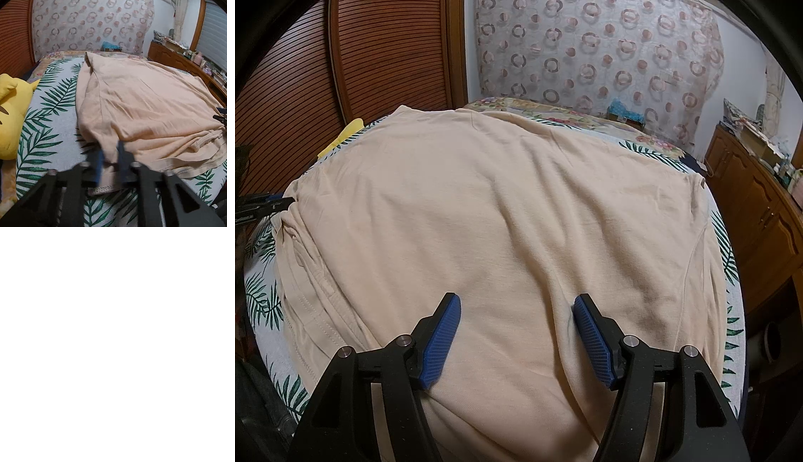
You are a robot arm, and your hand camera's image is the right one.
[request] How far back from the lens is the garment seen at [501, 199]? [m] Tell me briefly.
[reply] Relative to the camera, the garment seen at [501, 199] sits at a depth of 0.162 m.
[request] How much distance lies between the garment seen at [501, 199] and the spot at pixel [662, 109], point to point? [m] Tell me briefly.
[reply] The garment seen at [501, 199] and the spot at pixel [662, 109] are 1.950 m apart.
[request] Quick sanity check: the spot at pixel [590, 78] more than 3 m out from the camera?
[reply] no
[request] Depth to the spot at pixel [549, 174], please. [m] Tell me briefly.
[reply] The range from the camera to the spot at pixel [549, 174] is 0.177 m.
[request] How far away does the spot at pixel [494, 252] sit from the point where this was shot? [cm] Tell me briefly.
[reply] From where the picture was taken, the spot at pixel [494, 252] is about 13.7 cm away.
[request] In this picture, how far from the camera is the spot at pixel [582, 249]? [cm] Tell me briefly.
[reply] The spot at pixel [582, 249] sits 13.6 cm from the camera.
